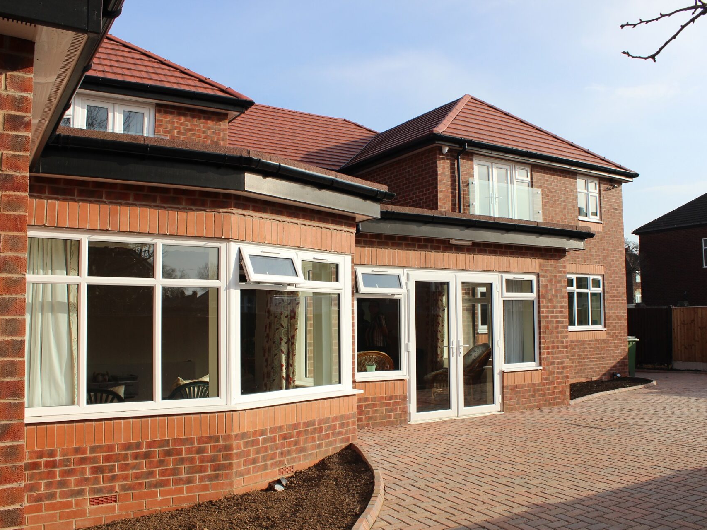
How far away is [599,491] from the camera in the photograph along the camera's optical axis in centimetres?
600

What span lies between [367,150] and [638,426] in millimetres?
10502

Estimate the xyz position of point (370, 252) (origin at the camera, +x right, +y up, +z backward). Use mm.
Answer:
(247, 189, -9343)

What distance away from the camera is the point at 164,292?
19.3ft

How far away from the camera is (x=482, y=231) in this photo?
1042 centimetres

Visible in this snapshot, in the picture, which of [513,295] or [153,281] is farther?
[513,295]

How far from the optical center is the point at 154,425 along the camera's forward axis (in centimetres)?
567

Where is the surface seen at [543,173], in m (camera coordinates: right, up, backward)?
(5.11, 2.46, -16.89)

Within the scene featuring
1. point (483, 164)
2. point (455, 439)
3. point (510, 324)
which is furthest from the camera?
point (483, 164)

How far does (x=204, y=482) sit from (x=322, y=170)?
3452 mm

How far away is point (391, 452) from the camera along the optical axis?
765cm

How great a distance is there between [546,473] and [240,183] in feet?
14.5

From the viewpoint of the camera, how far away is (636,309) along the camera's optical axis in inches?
839

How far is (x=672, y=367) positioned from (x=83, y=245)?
19783 mm

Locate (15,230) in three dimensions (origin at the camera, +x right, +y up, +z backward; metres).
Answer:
(-1.63, 0.17, -3.03)

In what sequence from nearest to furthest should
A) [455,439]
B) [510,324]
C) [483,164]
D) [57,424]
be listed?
[57,424] → [455,439] → [510,324] → [483,164]

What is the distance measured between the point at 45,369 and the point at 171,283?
1.29 m

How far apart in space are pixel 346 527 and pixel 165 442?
1865 millimetres

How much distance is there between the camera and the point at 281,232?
674 cm

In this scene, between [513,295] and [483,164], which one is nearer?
[513,295]

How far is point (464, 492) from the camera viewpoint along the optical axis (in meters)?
6.01

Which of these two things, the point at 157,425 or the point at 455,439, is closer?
the point at 157,425

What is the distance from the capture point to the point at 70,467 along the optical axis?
17.5 ft
